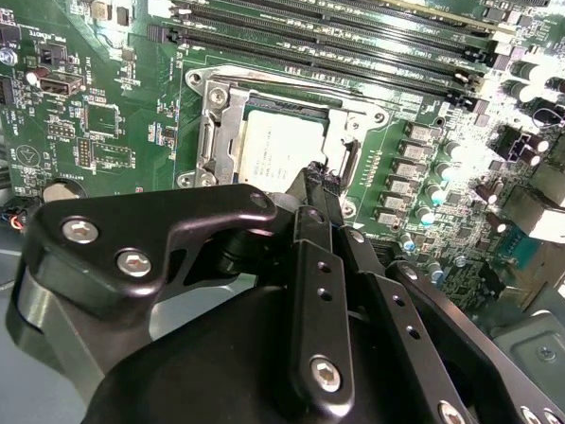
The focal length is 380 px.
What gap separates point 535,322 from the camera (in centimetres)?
20.2

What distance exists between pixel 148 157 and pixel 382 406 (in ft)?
0.570

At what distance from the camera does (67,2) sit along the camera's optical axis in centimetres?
16.5

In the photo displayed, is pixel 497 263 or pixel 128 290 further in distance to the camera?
pixel 497 263

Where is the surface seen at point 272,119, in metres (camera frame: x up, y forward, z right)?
(0.045, 0.184, -0.005)

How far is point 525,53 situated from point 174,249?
0.187 m

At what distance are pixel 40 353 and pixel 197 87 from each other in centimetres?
14.0

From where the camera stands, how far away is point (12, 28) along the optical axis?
0.169 meters

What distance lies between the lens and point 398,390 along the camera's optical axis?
0.071m

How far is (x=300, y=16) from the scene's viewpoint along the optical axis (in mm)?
166

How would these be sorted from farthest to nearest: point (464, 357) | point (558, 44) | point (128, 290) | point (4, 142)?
point (4, 142), point (558, 44), point (464, 357), point (128, 290)

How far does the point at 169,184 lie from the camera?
21.0cm

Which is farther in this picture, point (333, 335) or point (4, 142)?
point (4, 142)

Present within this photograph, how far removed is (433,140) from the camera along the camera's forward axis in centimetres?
19.8

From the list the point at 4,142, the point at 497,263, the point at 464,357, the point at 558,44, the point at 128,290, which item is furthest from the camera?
the point at 497,263

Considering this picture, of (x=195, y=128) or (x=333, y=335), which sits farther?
(x=195, y=128)

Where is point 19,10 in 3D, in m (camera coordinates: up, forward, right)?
(0.090, 0.167, -0.117)

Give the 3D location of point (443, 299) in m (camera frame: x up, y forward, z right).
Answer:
(-0.026, 0.110, 0.048)

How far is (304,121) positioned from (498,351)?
0.130 meters

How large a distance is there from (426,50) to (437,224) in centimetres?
10.1

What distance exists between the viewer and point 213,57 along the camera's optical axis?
177mm

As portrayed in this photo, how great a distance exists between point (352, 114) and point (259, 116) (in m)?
0.046

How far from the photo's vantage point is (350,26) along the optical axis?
0.552 feet
